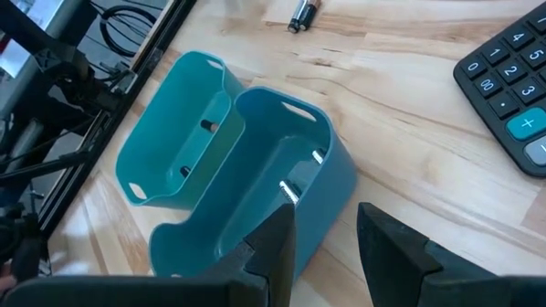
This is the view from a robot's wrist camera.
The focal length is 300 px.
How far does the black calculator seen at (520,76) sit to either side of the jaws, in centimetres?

From here, 15.2 centimetres to the right.

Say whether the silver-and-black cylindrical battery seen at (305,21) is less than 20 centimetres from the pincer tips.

No

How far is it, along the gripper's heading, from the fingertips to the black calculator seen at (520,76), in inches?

Roughly 5.0 inches ahead of the tips.

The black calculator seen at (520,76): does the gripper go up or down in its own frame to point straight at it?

Go up.

